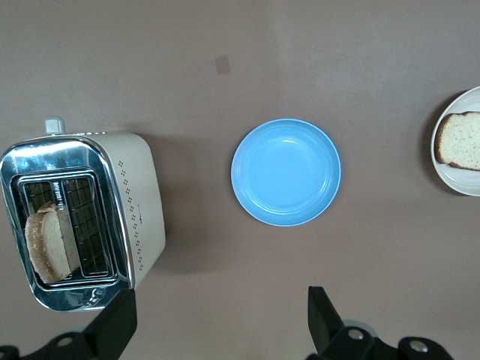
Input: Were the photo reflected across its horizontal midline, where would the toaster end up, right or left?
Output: Left.
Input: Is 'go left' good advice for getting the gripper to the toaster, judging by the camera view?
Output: Yes.
